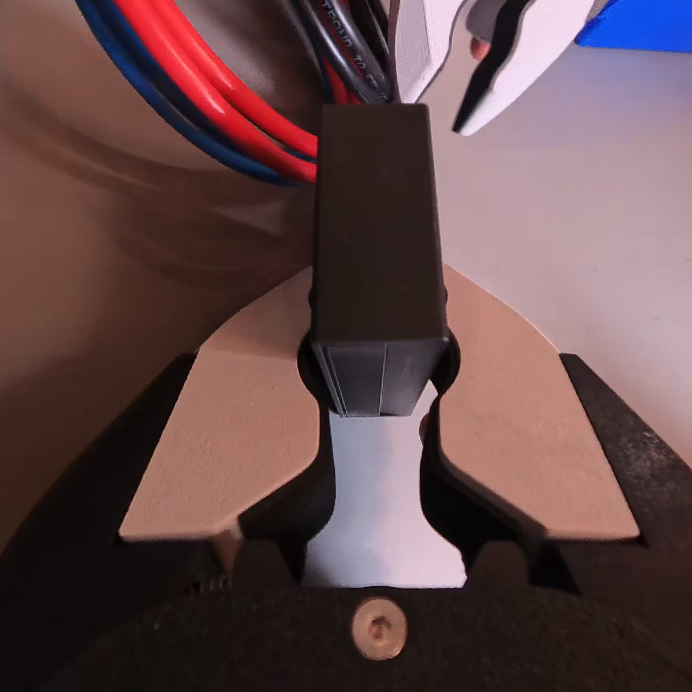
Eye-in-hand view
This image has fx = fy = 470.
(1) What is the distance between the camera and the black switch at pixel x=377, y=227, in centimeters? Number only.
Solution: 8.4
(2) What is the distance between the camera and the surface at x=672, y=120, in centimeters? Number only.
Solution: 29.8
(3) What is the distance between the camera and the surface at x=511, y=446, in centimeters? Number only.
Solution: 7.4
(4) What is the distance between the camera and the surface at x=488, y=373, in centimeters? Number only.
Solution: 8.8
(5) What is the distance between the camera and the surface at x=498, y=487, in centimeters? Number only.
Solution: 6.9
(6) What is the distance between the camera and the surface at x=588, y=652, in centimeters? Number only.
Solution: 4.9
